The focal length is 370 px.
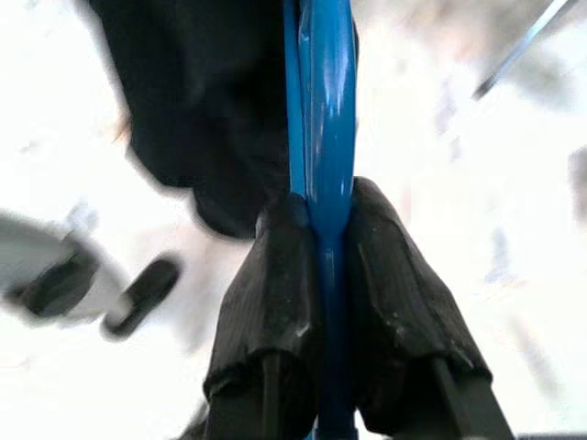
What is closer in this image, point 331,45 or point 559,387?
point 331,45

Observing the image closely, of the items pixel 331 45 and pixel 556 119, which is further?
pixel 556 119

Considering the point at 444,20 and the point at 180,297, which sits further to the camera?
the point at 444,20

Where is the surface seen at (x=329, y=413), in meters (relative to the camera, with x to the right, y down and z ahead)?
(0.007, 0.036, 0.067)

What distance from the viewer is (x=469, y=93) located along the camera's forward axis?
85.9 cm

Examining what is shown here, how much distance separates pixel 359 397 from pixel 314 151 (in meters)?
0.046

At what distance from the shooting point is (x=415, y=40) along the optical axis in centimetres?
90.3

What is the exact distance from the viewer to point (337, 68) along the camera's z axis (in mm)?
72

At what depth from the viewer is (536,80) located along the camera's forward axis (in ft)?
2.831

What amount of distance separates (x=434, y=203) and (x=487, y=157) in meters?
0.169

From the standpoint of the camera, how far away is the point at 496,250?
0.759 meters

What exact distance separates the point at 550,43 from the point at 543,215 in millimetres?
442

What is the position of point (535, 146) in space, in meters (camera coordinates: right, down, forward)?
(0.540, -0.158, 0.821)

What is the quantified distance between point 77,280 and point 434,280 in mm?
420

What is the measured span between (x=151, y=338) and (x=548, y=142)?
929 mm

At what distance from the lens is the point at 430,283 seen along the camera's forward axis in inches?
2.40

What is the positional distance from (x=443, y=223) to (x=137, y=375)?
2.179 ft

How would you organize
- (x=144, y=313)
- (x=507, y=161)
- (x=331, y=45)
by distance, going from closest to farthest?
(x=331, y=45), (x=144, y=313), (x=507, y=161)

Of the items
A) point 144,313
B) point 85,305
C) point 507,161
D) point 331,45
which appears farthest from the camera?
point 507,161

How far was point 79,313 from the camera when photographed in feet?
1.359

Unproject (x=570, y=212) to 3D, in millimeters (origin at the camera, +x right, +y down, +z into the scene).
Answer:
(590, -10, 782)

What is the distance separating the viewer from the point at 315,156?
72 mm

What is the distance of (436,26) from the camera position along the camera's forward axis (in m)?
0.914
